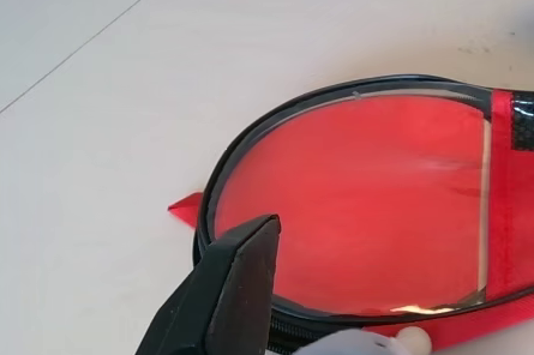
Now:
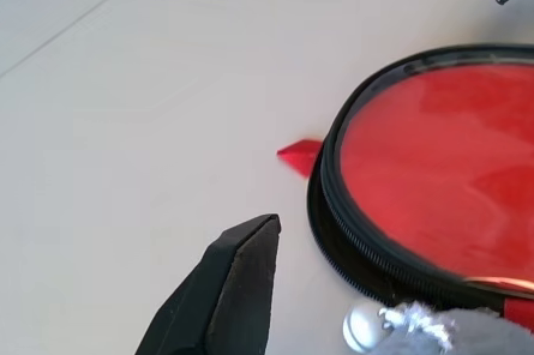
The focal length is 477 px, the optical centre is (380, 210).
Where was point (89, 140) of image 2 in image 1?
[49, 206]
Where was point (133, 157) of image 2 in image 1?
[95, 221]
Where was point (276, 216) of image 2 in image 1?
on the gripper
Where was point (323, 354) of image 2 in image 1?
out of view
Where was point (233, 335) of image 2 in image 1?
on the gripper
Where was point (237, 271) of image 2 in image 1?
on the gripper
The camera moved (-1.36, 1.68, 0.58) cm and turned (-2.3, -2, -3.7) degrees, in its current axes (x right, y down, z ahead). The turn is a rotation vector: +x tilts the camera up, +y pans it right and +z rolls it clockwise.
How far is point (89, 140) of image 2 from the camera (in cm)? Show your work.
Same point in image 1: (49, 206)
Lens distortion: small
Corrected for the turn = (49, 206) rotated by (2.3, 2, 3.7) degrees = (74, 167)
Parallax in y = 167 - 140 = 27 px
Pixels from centre = 167 - 210 = -43 px
Depth = (focal length * move down - pixels from centre * move ahead) / parallax = (477 * 1.68 - (-43) * 0.58) / 27 = (801.36 - (-24.94)) / 27 = 826.3 / 27 = 30.6 cm
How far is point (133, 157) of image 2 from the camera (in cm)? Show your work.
Same point in image 1: (95, 221)
Lens distortion: small
Corrected for the turn = (95, 221) rotated by (2.3, 2, 3.7) degrees = (117, 184)
Parallax in y = 184 - 157 = 27 px
Pixels from centre = 184 - 210 = -26 px
Depth = (focal length * move down - pixels from centre * move ahead) / parallax = (477 * 1.68 - (-26) * 0.58) / 27 = (801.36 - (-15.08)) / 27 = 816.44 / 27 = 30.2 cm
